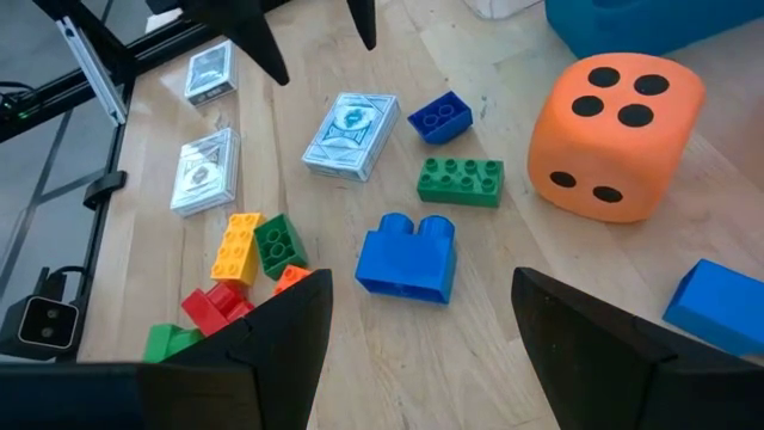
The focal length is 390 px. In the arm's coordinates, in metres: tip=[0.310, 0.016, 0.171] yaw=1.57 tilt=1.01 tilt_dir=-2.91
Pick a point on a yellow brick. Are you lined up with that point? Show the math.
Yellow brick: at (236, 263)
Spot straight below the gripper: (493, 390)
Offset right in the picture: about -0.193 m
Offset up in the picture: about 0.108 m
Picture right, in the arm's axes = (cos(yaw), sin(yaw)) = (cos(1.57), sin(1.57)) = (0.001, 1.000)
Picture up, in the arm's axes = (-sin(yaw), cos(yaw)) = (-1.000, 0.001)
Move = offset right * picture right + offset up * picture up = -0.193 * (0.001, 1.000) + 0.108 * (-1.000, 0.001) = (-0.108, -0.193) m
Goal = tip + move = (0.310, 0.016) + (-0.108, -0.193) = (0.202, -0.177) m
Length of the move = sqrt((-0.108)^2 + (-0.193)^2) = 0.221 m
Lined up (within 0.02 m)? 0.221 >= 0.02, so no
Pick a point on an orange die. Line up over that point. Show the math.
Orange die: at (622, 108)
Spot straight below the gripper: (493, 390)
Offset right in the picture: about 0.103 m
Offset up in the picture: about 0.128 m
Picture right, in the arm's axes = (cos(yaw), sin(yaw)) = (cos(1.57), sin(1.57)) = (0.001, 1.000)
Picture up, in the arm's axes = (-sin(yaw), cos(yaw)) = (-1.000, 0.001)
Move = offset right * picture right + offset up * picture up = 0.103 * (0.001, 1.000) + 0.128 * (-1.000, 0.001) = (-0.128, 0.103) m
Goal = tip + move = (0.310, 0.016) + (-0.128, 0.103) = (0.182, 0.119) m
Length of the move = sqrt((-0.128)^2 + 0.103^2) = 0.164 m
Lined up to begin with (within 0.02 m)? 0.164 >= 0.02, so no
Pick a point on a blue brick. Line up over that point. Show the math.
Blue brick: at (407, 262)
Spot straight below the gripper: (493, 390)
Offset right in the picture: about -0.041 m
Offset up in the picture: about 0.079 m
Picture right, in the arm's axes = (cos(yaw), sin(yaw)) = (cos(1.57), sin(1.57)) = (0.001, 1.000)
Picture up, in the arm's axes = (-sin(yaw), cos(yaw)) = (-1.000, 0.001)
Move = offset right * picture right + offset up * picture up = -0.041 * (0.001, 1.000) + 0.079 * (-1.000, 0.001) = (-0.079, -0.041) m
Goal = tip + move = (0.310, 0.016) + (-0.079, -0.041) = (0.231, -0.025) m
Length of the move = sqrt((-0.079)^2 + (-0.041)^2) = 0.089 m
Lined up to begin with (within 0.02 m)? 0.089 >= 0.02, so no
